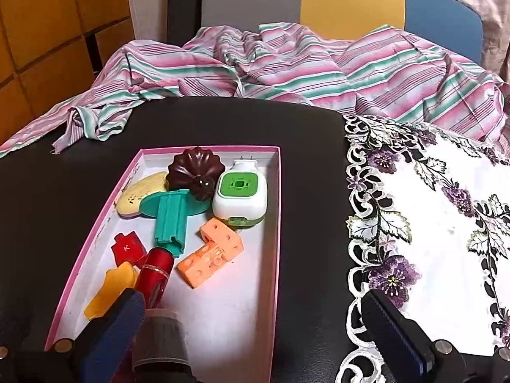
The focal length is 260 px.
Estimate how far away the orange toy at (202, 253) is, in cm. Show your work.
Actual span ≈ 6.1 cm
Edges: (179, 272), (232, 230)
Span in pixels = √((232 − 179)² + (272 − 230)²) = 68 px
Distance from the camera = focal length × actual span ÷ span in pixels = 260 × 6.1 ÷ 68 = 23.3 cm
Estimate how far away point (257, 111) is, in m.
0.43
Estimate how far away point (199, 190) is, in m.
0.24
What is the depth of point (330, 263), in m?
0.24
